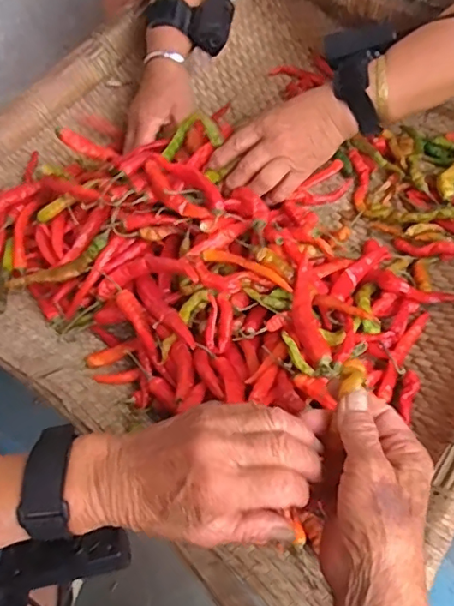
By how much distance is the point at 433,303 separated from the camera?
20.92 inches

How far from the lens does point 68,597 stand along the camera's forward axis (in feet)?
2.14

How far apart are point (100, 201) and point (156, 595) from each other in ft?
1.68

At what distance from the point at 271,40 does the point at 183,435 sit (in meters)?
0.64

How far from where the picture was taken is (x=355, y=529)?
0.28 meters

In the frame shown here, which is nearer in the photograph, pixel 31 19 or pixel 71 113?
pixel 71 113

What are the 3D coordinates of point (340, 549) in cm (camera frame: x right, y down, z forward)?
(6.2, 13.5, 28.8)

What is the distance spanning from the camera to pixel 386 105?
0.54m

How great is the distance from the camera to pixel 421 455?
12.47 inches

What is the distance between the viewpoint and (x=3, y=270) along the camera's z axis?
0.60 m

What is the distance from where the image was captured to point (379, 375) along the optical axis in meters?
0.49

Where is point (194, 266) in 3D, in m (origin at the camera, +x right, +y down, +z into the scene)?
(-0.029, -0.032, 0.509)

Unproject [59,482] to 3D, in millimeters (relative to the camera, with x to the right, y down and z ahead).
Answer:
(-97, 105, 314)

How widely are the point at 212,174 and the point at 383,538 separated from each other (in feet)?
1.34

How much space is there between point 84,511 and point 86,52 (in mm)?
554

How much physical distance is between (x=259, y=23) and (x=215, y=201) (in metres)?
0.38

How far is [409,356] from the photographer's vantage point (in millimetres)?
508

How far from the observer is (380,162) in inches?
25.14

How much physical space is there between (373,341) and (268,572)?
8.50 inches
